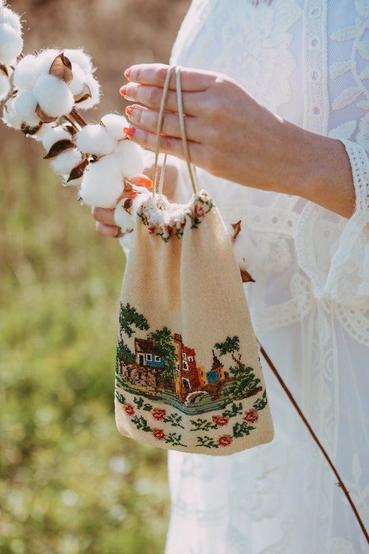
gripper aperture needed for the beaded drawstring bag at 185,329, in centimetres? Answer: 10.7 centimetres.
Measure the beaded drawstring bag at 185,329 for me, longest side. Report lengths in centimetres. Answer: 31.0 centimetres.
